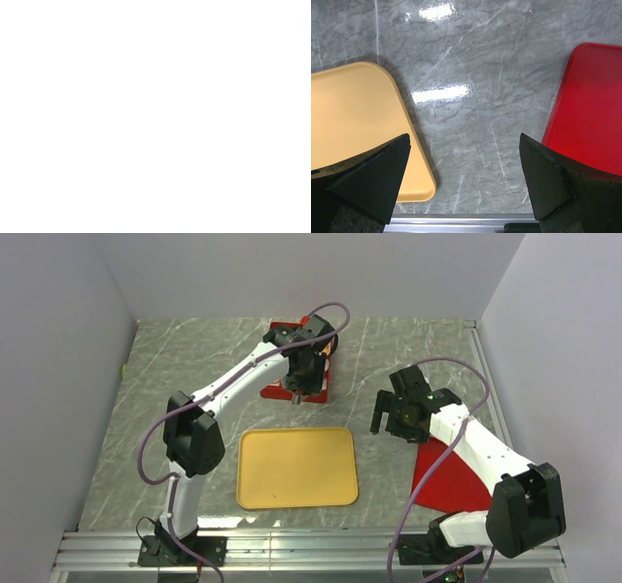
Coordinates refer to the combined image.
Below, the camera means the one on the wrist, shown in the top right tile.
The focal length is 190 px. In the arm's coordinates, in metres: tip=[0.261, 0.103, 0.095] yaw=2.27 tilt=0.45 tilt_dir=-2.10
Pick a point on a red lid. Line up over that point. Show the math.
Red lid: pixel (588, 107)
Going straight down, the gripper lands at: (477, 100)
Offset right in the picture ≈ 0.122 m
Offset up in the picture ≈ -0.001 m
Picture right, in the arm's axes = (cos(yaw), sin(yaw)) = (cos(2.27), sin(2.27)) = (-0.644, 0.765)
Picture up, in the arm's axes = (-sin(yaw), cos(yaw)) = (-0.765, -0.644)
Move = offset right × picture right + offset up × picture up = 0.122 × (-0.644, 0.765) + (-0.001) × (-0.765, -0.644) = (-0.078, 0.094) m
New position = tip + move = (0.261, 0.103) + (-0.078, 0.094) = (0.183, 0.197) m
Distance to move = √((-0.078)² + 0.094²) = 0.122 m
Lined up to begin with (within 0.02 m)? 0.122 ≥ 0.02, so no
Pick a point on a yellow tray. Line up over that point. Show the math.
Yellow tray: pixel (350, 121)
Going straight down, the gripper lands at: (477, 100)
Offset right in the picture ≈ -0.178 m
Offset up in the picture ≈ -0.041 m
Picture right, in the arm's axes = (cos(yaw), sin(yaw)) = (cos(2.27), sin(2.27)) = (-0.644, 0.765)
Picture up, in the arm's axes = (-sin(yaw), cos(yaw)) = (-0.765, -0.644)
Move = offset right × picture right + offset up × picture up = -0.178 × (-0.644, 0.765) + (-0.041) × (-0.765, -0.644) = (0.146, -0.110) m
New position = tip + move = (0.261, 0.103) + (0.146, -0.110) = (0.407, -0.007) m
Distance to move = √(0.146² + (-0.110)²) = 0.183 m
Lined up to begin with (within 0.02 m)? 0.183 ≥ 0.02, so no
